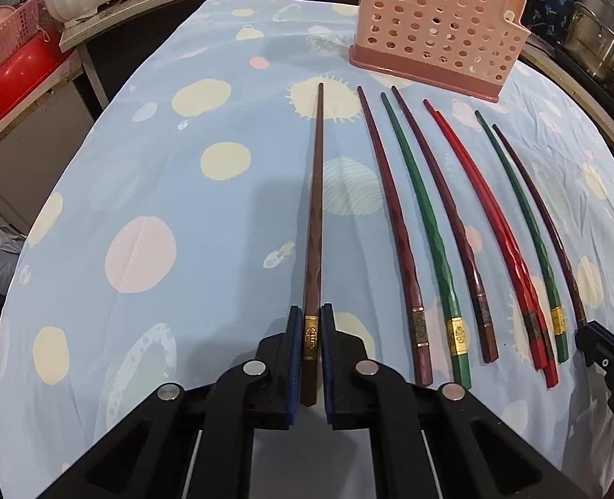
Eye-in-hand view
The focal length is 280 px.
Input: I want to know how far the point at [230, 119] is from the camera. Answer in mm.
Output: 190
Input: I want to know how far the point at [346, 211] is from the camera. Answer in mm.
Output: 161
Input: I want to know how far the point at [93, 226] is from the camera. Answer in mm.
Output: 142
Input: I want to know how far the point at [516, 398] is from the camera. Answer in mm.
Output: 112
